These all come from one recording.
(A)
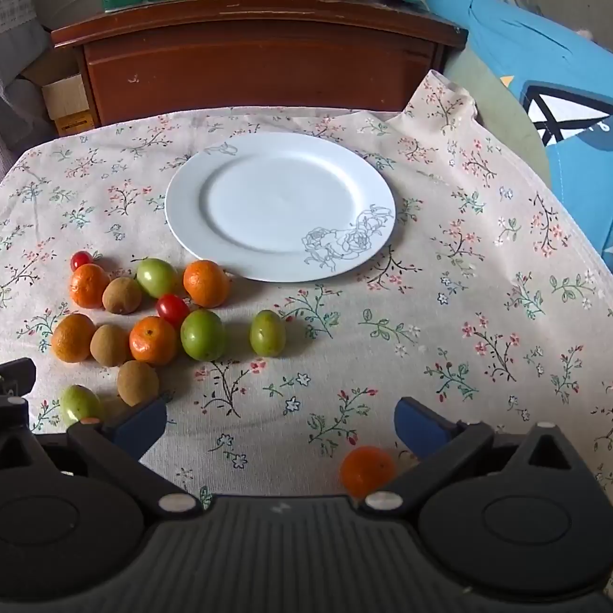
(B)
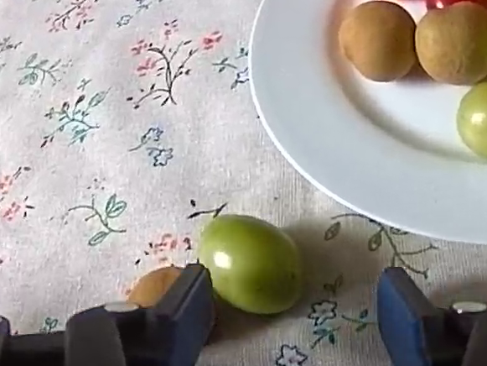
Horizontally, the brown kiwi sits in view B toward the right.
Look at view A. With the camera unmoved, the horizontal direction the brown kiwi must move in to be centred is right.
